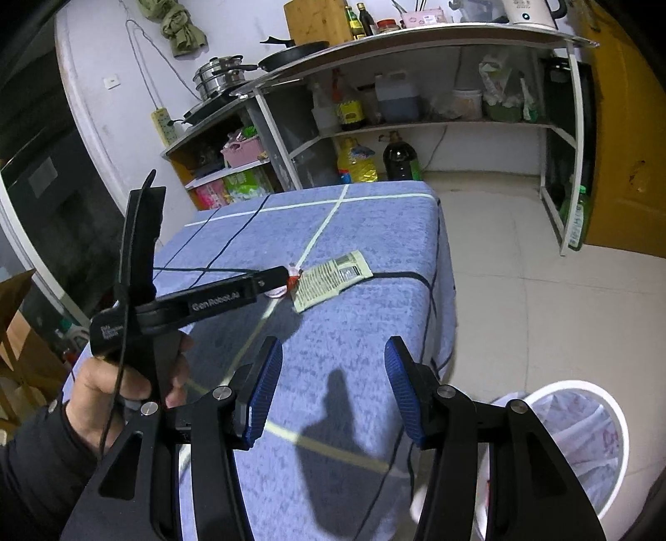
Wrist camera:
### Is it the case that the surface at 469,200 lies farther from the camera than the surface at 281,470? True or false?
true

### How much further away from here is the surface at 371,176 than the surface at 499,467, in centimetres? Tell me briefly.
108.8 centimeters behind.

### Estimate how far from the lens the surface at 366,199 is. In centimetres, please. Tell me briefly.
35.6 centimeters, roughly.

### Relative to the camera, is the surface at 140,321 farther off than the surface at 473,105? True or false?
false

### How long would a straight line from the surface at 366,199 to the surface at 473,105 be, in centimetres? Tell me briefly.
They're about 76.9 centimeters apart.

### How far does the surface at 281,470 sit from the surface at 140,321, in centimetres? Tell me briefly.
13.1 centimeters or so.

